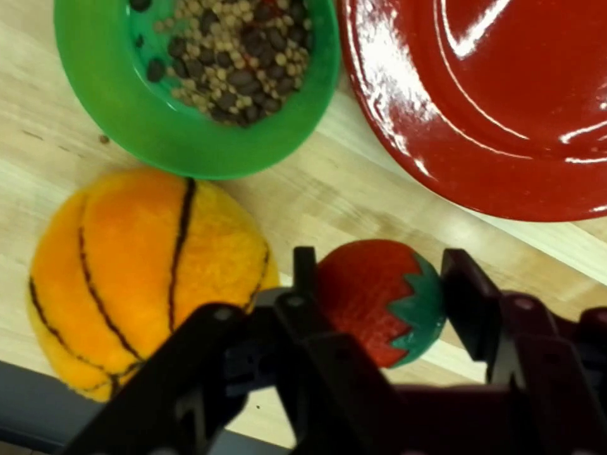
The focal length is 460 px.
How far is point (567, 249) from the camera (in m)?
0.32
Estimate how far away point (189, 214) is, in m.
0.22
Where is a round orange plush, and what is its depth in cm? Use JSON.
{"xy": [153, 248], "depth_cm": 21.3}
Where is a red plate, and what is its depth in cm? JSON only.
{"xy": [529, 97], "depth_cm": 25.3}
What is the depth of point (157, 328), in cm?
21.5
